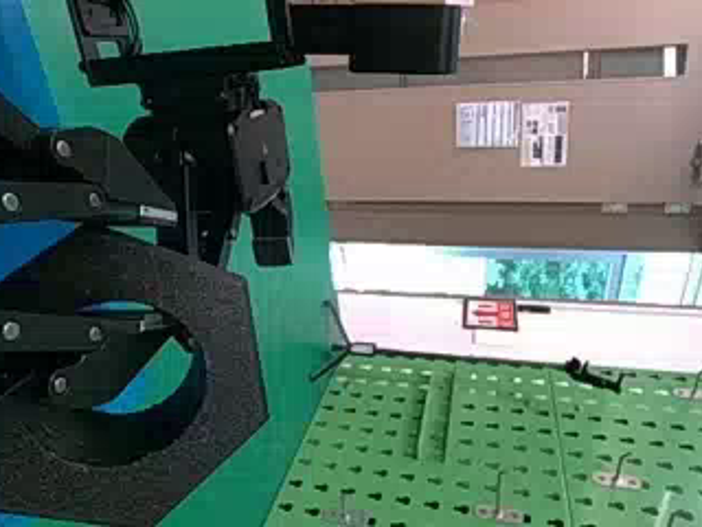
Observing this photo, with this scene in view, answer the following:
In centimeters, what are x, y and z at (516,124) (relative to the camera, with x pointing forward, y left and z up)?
(233.6, -82.7, 69.5)

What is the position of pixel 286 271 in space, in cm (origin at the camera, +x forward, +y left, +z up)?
(90.1, 12.1, -1.5)

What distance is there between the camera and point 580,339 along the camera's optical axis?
134.5 cm

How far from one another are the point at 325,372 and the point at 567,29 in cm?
202.9

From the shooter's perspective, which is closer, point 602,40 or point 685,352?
point 685,352

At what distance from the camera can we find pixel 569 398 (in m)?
0.987

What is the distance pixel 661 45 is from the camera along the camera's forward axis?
2.074 metres

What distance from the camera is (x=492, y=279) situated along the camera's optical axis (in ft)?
11.238

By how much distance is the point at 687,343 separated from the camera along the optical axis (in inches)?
49.75

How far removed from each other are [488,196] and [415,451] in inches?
72.81

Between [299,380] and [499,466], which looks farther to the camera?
[299,380]

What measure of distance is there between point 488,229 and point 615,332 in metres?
1.287

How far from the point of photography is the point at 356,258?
124.32 inches

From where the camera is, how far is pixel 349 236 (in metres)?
2.811

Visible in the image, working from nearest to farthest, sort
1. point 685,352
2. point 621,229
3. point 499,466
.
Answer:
point 499,466 < point 685,352 < point 621,229

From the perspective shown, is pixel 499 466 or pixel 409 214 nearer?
pixel 499 466

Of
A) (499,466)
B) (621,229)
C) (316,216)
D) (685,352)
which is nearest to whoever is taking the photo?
(499,466)

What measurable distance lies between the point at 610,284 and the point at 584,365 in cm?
265.9

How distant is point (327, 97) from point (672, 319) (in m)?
1.903

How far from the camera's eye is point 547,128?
2306 millimetres

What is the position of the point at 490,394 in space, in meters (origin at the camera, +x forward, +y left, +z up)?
(1.019, -0.304, -0.285)

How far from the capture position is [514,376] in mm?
1064

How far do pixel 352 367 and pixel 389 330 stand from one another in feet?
1.176
